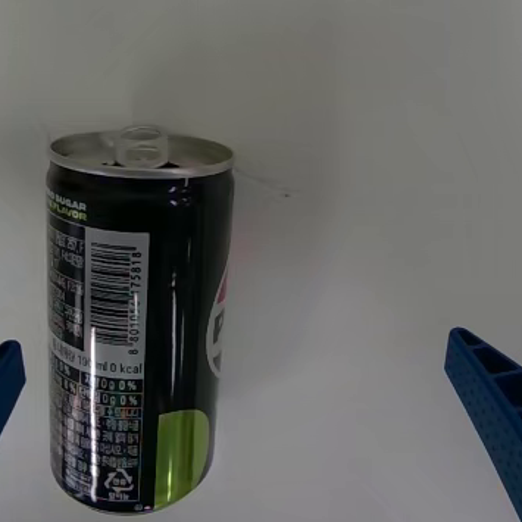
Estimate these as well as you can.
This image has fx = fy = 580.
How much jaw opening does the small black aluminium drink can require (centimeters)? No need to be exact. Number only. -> 5
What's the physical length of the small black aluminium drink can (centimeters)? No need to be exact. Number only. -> 11
